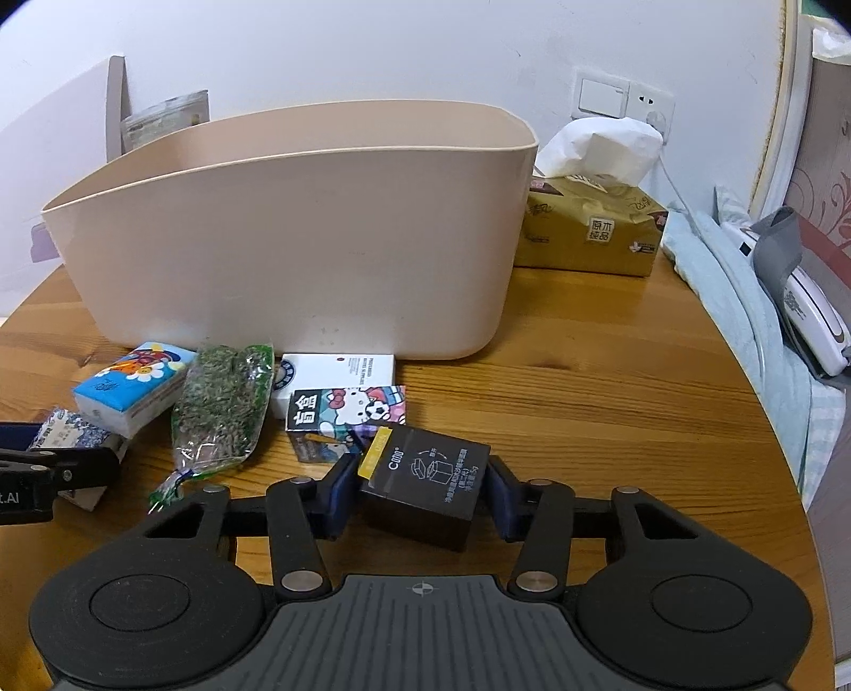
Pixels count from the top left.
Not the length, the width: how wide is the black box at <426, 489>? 3.8 cm
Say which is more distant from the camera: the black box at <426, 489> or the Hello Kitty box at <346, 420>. the Hello Kitty box
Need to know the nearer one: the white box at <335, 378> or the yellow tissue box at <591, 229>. the white box
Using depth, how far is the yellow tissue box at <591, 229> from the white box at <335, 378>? 21.1 cm
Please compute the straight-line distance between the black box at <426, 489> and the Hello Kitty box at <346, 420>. 5.5 cm
